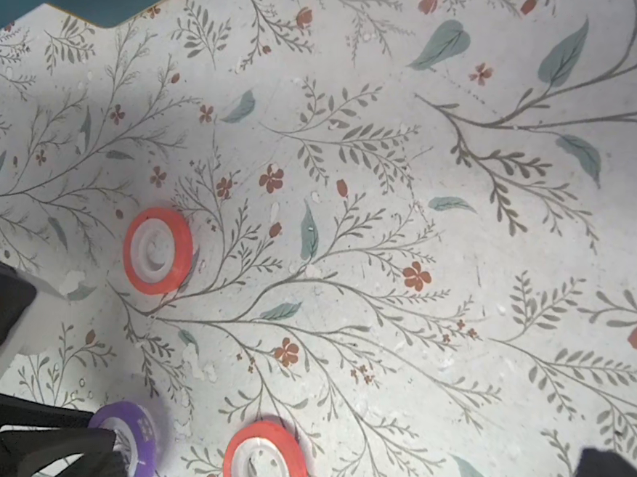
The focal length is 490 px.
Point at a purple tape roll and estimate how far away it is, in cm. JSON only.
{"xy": [120, 417], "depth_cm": 30.9}
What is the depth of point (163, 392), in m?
0.322
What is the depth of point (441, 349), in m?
0.248
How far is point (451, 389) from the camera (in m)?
0.244
